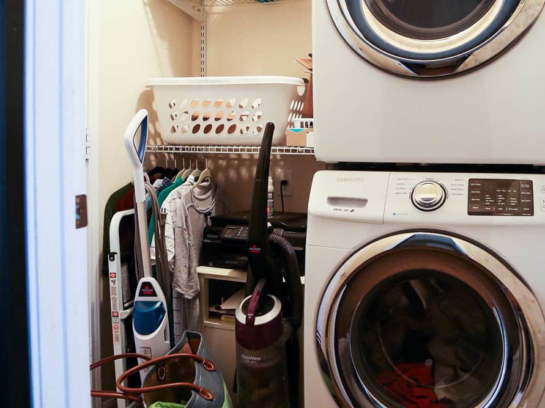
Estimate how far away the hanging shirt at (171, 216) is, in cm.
205.3
